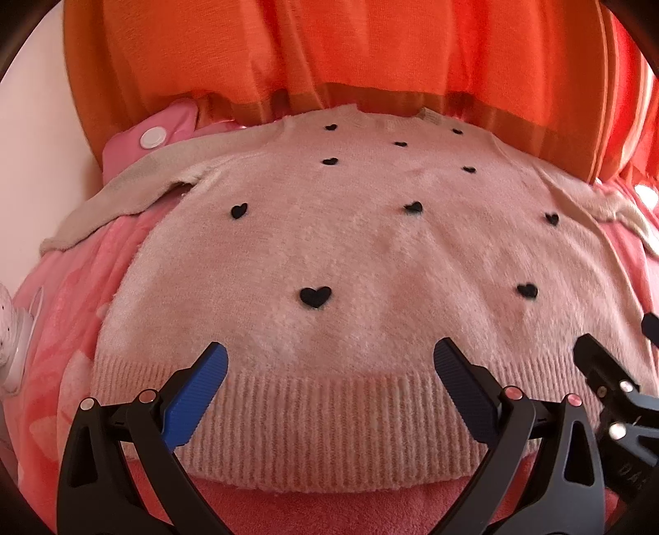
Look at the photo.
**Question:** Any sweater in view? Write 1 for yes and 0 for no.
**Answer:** 1

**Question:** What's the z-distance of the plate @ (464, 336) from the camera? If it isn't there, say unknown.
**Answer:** unknown

